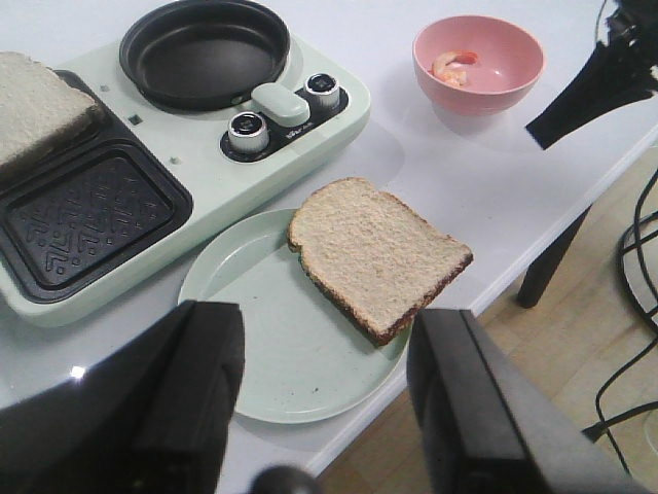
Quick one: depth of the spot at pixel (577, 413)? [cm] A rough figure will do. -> 110 centimeters
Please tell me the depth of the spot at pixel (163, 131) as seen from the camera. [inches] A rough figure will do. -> 18 inches
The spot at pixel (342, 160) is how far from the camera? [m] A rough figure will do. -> 0.52 meters
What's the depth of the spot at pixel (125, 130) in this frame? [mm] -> 457 millimeters
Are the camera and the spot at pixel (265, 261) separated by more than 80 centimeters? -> no
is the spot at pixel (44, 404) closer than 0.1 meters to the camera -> yes
